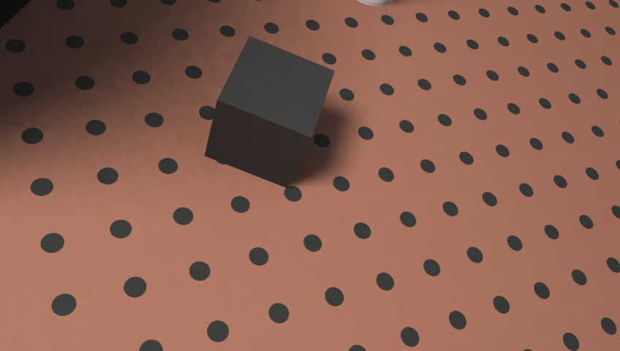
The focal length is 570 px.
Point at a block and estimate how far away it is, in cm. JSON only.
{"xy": [267, 112], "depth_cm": 28.6}
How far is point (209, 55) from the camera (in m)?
0.362
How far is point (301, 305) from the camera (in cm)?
29.1
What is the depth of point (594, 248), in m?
0.367
